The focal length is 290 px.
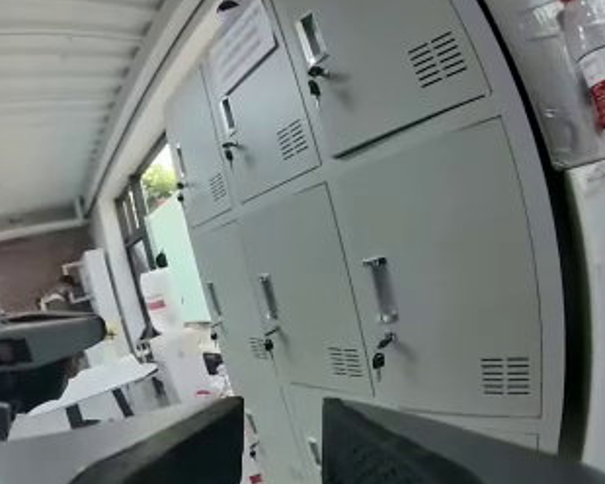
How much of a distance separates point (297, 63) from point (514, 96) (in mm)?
377

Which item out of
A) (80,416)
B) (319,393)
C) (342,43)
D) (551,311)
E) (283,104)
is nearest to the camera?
(551,311)

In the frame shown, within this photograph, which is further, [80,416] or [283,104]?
[80,416]

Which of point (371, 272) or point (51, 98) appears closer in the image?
point (371, 272)

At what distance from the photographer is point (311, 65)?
48.4cm

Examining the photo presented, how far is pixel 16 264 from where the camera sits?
3379 millimetres

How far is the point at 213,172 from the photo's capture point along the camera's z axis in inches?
30.20

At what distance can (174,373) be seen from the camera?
189.6cm

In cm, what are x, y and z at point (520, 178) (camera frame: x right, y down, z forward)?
(27.0, -8.0, 32.2)

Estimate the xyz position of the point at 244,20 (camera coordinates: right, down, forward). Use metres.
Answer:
(-0.124, -0.512, 0.586)

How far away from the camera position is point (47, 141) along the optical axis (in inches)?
92.13

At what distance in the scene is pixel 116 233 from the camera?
3.802m

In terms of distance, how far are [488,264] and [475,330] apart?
0.099 meters

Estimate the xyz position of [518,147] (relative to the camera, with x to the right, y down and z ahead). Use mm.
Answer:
(266, -118, 317)

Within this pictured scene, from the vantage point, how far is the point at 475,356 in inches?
15.28

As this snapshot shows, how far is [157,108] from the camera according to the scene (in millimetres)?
2142

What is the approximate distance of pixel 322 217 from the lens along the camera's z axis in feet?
1.787

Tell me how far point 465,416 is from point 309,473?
1.816ft

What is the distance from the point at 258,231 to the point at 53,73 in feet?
7.480

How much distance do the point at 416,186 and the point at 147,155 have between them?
328.9 centimetres

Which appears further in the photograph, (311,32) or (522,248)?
(311,32)

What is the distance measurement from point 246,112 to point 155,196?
2960mm

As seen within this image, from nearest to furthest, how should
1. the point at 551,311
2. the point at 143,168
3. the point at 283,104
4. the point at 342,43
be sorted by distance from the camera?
the point at 551,311, the point at 342,43, the point at 283,104, the point at 143,168
